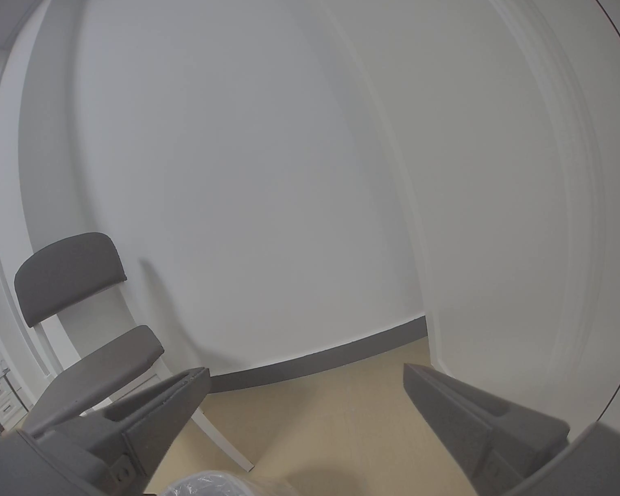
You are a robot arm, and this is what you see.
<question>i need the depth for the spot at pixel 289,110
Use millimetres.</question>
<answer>about 564mm</answer>
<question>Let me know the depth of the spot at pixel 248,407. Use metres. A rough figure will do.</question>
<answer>about 0.62m</answer>
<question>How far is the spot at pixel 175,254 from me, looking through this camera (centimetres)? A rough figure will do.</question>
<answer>about 64cm</answer>
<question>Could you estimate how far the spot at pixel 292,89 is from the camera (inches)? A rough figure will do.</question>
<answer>about 22in</answer>
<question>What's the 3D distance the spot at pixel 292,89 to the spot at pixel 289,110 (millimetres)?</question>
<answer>about 71mm</answer>
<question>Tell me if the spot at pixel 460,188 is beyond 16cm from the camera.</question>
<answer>yep</answer>
